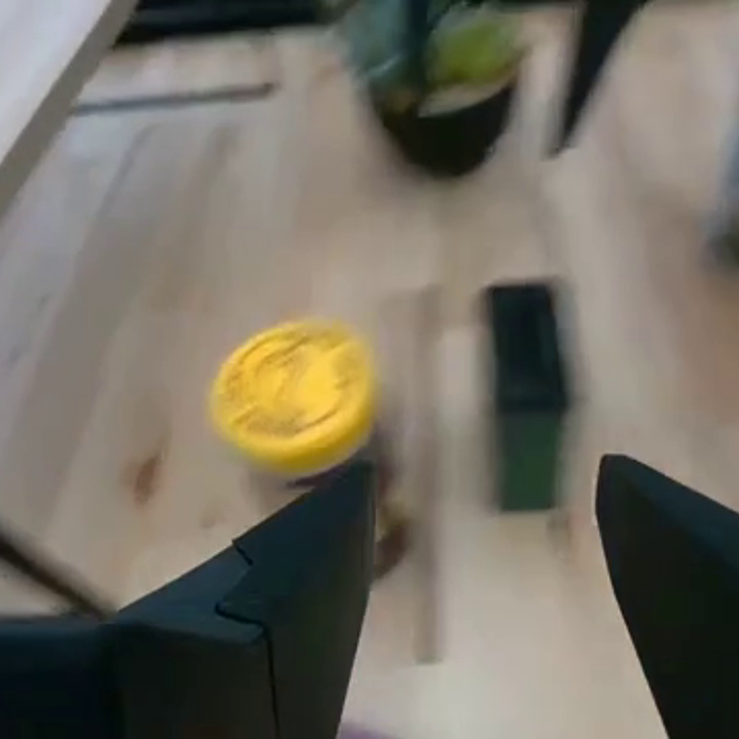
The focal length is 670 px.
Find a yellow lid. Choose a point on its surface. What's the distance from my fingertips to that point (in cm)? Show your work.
Where the fingertips would meet: pixel (494, 493), depth: about 11.0 cm
Yellow lid: pixel (292, 397), depth: about 19.1 cm
Forward = object depth - fingertip depth = 19.1 - 11.0 = 8.1 cm
Right of the fingertips: about -5.0 cm
Down from the fingertips: about -1.3 cm
Total distance = sqrt(forward^2 + right^2 + down^2) = sqrt(8.1^2 + (-5.0)^2 + (-1.3)^2) = 9.6 cm
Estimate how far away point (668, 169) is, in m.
0.415
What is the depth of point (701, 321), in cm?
34.0
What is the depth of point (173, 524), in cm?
29.5
